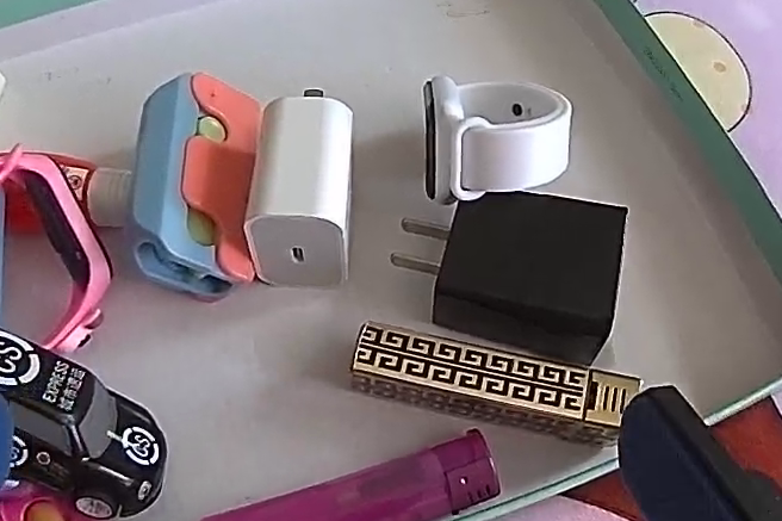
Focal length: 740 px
Q1. Estimate, in the real 3D scene, the distance from the white charger at x=298, y=190 to the shallow teal-rimmed tray at x=644, y=62.
A1. About 145mm apart.

Q2. Estimate, in the real 3D scene, the distance from the white watch at x=500, y=136 to the gold patterned case at x=492, y=380.
A2. About 67mm apart.

Q3. Estimate, in the real 3D scene, the distance from the purple lighter at x=349, y=507 to the black plug adapter at x=533, y=275.
A3. About 79mm apart.

Q4. Estimate, in the real 3D scene, the distance from the pink watch at x=26, y=245 to the black toy car at x=41, y=411.
A4. About 87mm apart.

Q5. How wide does the hand have to open to take the white charger?
A5. About 27mm.

Q6. how long is the thing, the white charger
A6. Estimated 57mm.

